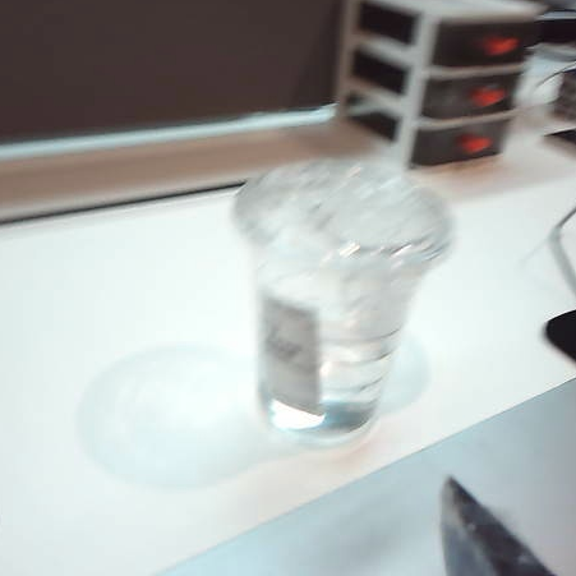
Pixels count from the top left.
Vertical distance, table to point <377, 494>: 2.1 centimetres
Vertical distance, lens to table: 23.1 centimetres
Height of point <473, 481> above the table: 2.1 centimetres
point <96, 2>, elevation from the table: 13.6 centimetres
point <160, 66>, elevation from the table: 7.7 centimetres
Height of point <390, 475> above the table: 2.1 centimetres
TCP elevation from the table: 14.7 centimetres
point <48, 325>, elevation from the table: 0.0 centimetres
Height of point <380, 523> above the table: 2.1 centimetres
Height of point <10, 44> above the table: 10.3 centimetres
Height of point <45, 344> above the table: 0.0 centimetres
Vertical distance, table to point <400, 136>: 2.8 centimetres
